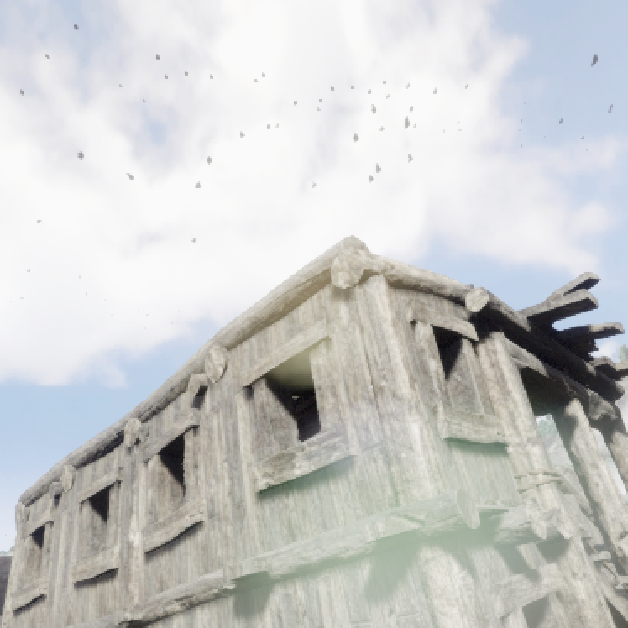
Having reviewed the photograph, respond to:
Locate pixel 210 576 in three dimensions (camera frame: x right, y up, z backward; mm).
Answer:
(-1090, -2789, -5393)

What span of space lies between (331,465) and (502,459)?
2.05m

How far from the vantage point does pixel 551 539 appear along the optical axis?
16.2 ft

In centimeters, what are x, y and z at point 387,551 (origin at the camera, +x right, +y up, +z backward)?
(59, -191, -405)

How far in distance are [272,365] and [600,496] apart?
195 inches

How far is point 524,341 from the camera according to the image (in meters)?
7.14

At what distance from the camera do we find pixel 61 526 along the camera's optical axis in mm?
8801

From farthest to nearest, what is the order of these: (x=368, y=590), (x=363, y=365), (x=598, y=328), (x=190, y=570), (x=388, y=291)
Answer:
(x=598, y=328)
(x=190, y=570)
(x=388, y=291)
(x=363, y=365)
(x=368, y=590)

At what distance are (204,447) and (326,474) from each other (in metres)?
2.15

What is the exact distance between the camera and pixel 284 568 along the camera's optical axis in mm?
4647

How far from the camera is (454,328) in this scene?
19.6ft

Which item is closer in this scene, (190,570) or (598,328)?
(190,570)

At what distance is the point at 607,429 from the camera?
9063 mm

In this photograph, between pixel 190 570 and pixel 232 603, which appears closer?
pixel 232 603

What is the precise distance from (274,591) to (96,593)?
394 centimetres

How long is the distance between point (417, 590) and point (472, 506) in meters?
0.76

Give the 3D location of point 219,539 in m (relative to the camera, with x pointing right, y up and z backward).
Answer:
(-1.04, -2.49, -5.65)

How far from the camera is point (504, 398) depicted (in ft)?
19.7

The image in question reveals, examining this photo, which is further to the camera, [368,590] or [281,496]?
[281,496]

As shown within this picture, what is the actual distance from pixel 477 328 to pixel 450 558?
347 centimetres

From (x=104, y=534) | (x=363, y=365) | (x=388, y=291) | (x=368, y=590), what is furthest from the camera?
(x=104, y=534)

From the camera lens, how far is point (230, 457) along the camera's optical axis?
5.95 meters

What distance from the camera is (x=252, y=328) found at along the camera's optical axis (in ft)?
20.8
